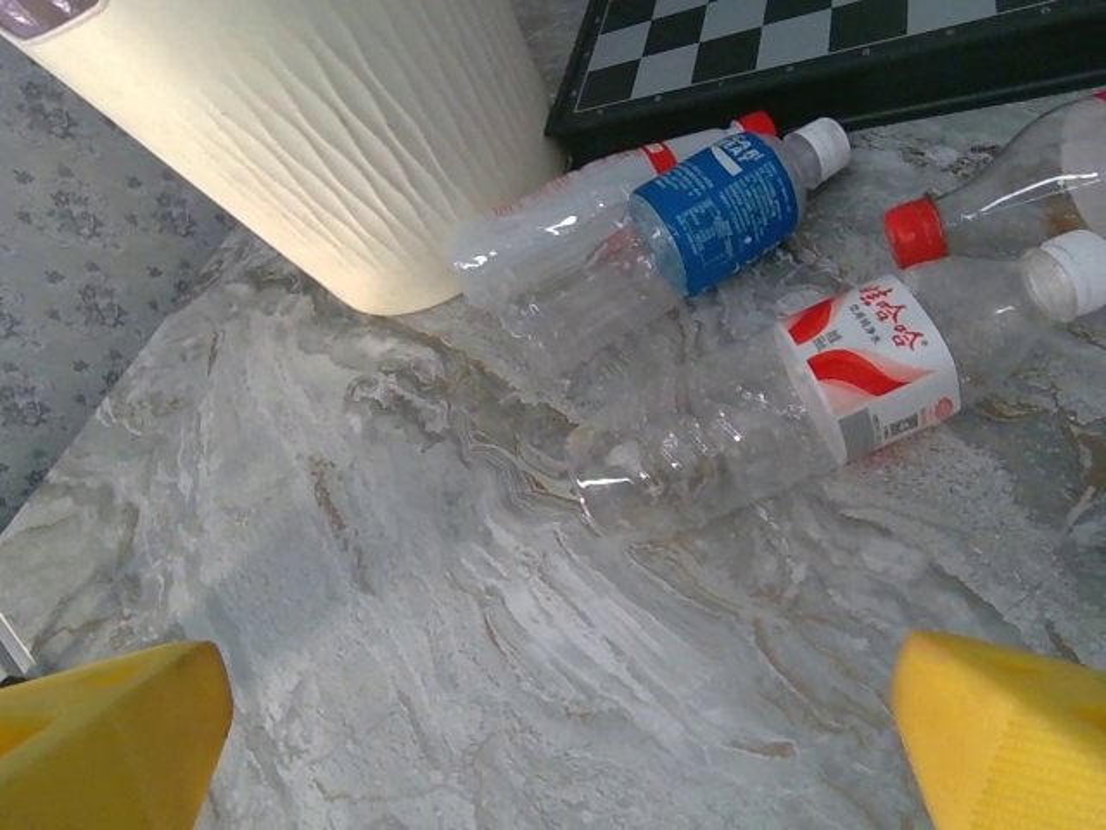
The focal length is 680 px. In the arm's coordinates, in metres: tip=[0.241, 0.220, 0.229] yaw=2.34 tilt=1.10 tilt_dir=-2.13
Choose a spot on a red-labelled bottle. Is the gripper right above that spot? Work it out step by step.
Red-labelled bottle: at (1042, 191)
Going straight down, the gripper lands at: (803, 797)
Error right in the picture ≈ 0.150 m
Error up in the picture ≈ 0.211 m
Picture right, in the arm's axes = (cos(yaw), sin(yaw)) = (cos(2.34), sin(2.34)) = (-0.696, 0.718)
Picture up, in the arm's axes = (-sin(yaw), cos(yaw)) = (-0.718, -0.696)
Move = error right × picture right + error up × picture up = 0.150 × (-0.696, 0.718) + 0.211 × (-0.718, -0.696) = (-0.256, -0.039) m
Target = tip + move = (0.241, 0.220) + (-0.256, -0.039) = (-0.015, 0.181) m
Length of the move = √((-0.256)² + (-0.039)²) = 0.259 m
Lined up (within 0.02 m)? 0.259 ≥ 0.02, so no
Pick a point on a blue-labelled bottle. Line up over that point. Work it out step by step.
Blue-labelled bottle: at (709, 217)
Going straight down, the gripper lands at: (803, 797)
Error right in the picture ≈ 0.016 m (as if seen from straight overhead; perspective puts the point's pixel left of the landing spot)
Error up in the picture ≈ 0.250 m
Picture right, in the arm's axes = (cos(yaw), sin(yaw)) = (cos(2.34), sin(2.34)) = (-0.696, 0.718)
Picture up, in the arm's axes = (-sin(yaw), cos(yaw)) = (-0.718, -0.696)
Move = error right × picture right + error up × picture up = 0.016 × (-0.696, 0.718) + 0.250 × (-0.718, -0.696) = (-0.191, -0.163) m
Target = tip + move = (0.241, 0.220) + (-0.191, -0.163) = (0.050, 0.057) m
Length of the move = √((-0.191)² + (-0.163)²) = 0.251 m
Lined up already (within 0.02 m)? 0.251 ≥ 0.02, so no
